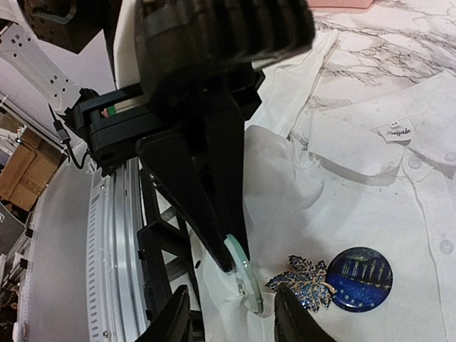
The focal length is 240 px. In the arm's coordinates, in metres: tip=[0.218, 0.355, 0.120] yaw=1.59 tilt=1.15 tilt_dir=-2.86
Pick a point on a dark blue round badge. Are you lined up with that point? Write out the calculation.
Dark blue round badge: pixel (360, 273)
Where the gripper would land, going straight down: (246, 297)
Offset right in the picture ≈ 0.051 m
Offset up in the picture ≈ 0.011 m
Picture right, in the arm's axes = (cos(yaw), sin(yaw)) = (cos(1.59), sin(1.59)) = (-0.019, 1.000)
Picture up, in the arm's axes = (-sin(yaw), cos(yaw)) = (-1.000, -0.019)
Move = offset right × picture right + offset up × picture up = 0.051 × (-0.019, 1.000) + 0.011 × (-1.000, -0.019) = (-0.012, 0.051) m
Goal = tip + move = (0.218, 0.355) + (-0.012, 0.051) = (0.206, 0.406) m
Length of the move = √((-0.012)² + 0.051²) = 0.052 m
Lined up (within 0.02 m)? 0.052 ≥ 0.02, so no
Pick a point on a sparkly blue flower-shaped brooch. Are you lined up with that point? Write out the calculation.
Sparkly blue flower-shaped brooch: pixel (304, 279)
Where the gripper would land, going straight down: (246, 297)
Offset right in the picture ≈ 0.015 m
Offset up in the picture ≈ 0.015 m
Picture right, in the arm's axes = (cos(yaw), sin(yaw)) = (cos(1.59), sin(1.59)) = (-0.019, 1.000)
Picture up, in the arm's axes = (-sin(yaw), cos(yaw)) = (-1.000, -0.019)
Move = offset right × picture right + offset up × picture up = 0.015 × (-0.019, 1.000) + 0.015 × (-1.000, -0.019) = (-0.015, 0.015) m
Goal = tip + move = (0.218, 0.355) + (-0.015, 0.015) = (0.203, 0.370) m
Length of the move = √((-0.015)² + 0.015²) = 0.021 m
Lined up (within 0.02 m)? 0.021 ≥ 0.02, so no
